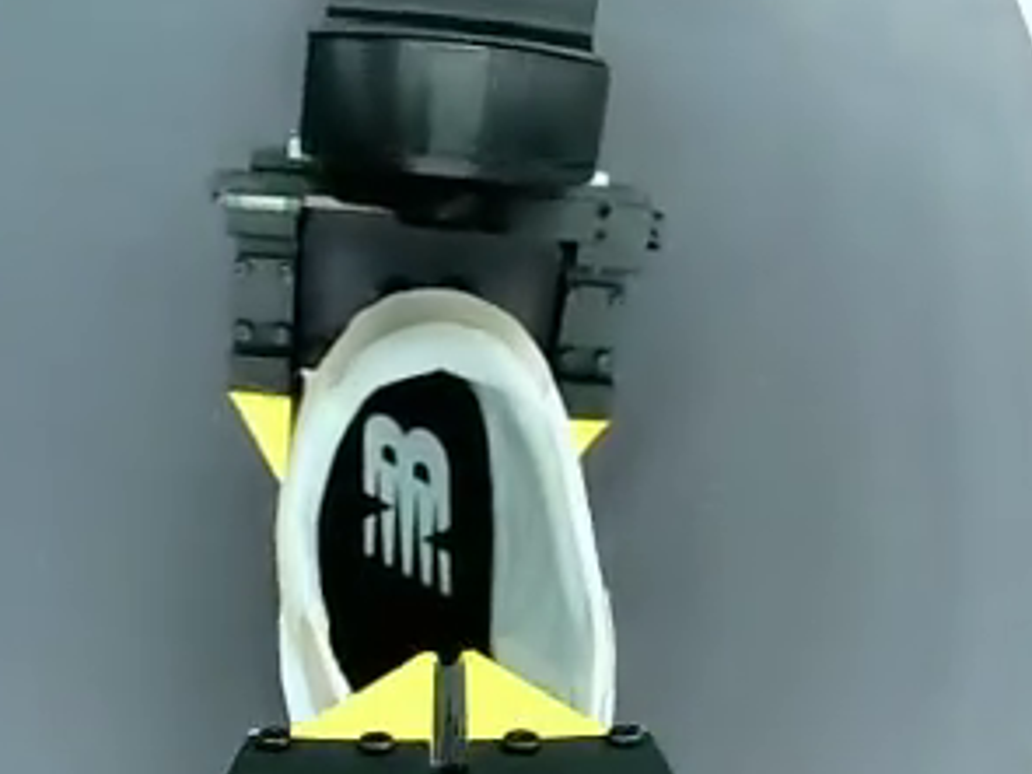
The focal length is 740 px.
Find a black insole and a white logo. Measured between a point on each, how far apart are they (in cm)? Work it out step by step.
Black insole: at (407, 534), depth ~ 23.5 cm
White logo: at (407, 464), depth ~ 23.7 cm
Offset in the image plane ~ 2.3 cm
Depth offset = 23.7 - 23.5 = 0.2 cm
Distance = sqrt(offset in the image plane**2 + depth offset**2) = sqrt(2.3**2 + 0.2**2) = 2.3 cm
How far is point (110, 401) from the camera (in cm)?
26.8
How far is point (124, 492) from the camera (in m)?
0.263
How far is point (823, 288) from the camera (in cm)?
31.2
